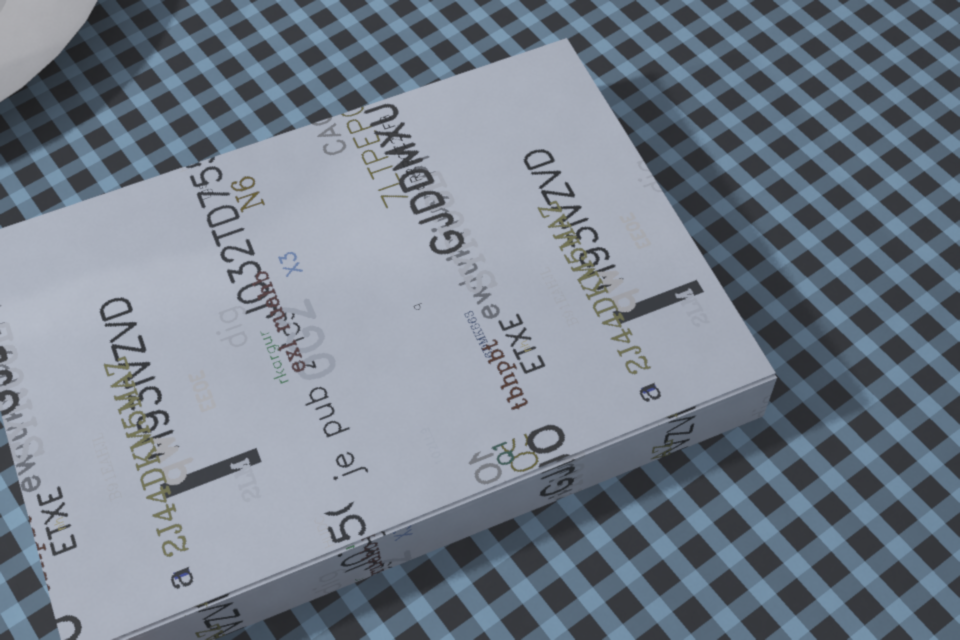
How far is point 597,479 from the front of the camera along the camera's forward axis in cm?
35.6

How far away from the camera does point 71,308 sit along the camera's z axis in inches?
14.33

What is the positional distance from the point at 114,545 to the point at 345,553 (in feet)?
0.187

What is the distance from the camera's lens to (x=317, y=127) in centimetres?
39.5

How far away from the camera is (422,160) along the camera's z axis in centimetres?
38.8

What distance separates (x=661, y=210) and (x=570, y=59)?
6.2cm

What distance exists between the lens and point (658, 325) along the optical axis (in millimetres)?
357

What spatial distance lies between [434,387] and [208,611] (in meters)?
0.080

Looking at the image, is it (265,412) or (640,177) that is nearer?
(265,412)

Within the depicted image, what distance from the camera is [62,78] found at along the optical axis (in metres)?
0.438

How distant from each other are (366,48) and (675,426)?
0.175 m

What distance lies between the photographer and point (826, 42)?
439 mm

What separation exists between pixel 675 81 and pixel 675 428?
0.442 ft

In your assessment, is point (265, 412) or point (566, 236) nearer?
point (265, 412)

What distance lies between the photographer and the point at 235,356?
35.5 centimetres

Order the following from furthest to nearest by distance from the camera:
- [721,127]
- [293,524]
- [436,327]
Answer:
[721,127] > [436,327] > [293,524]

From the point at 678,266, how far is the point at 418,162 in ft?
0.268

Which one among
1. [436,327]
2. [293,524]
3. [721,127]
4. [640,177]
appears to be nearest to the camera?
[293,524]

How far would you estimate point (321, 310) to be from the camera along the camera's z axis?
0.362 metres

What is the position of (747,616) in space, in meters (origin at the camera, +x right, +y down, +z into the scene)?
(0.068, 0.075, 0.338)

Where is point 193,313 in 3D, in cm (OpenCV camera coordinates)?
(-7.8, -0.2, 36.2)

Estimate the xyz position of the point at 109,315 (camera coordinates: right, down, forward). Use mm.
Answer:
(-101, -1, 362)
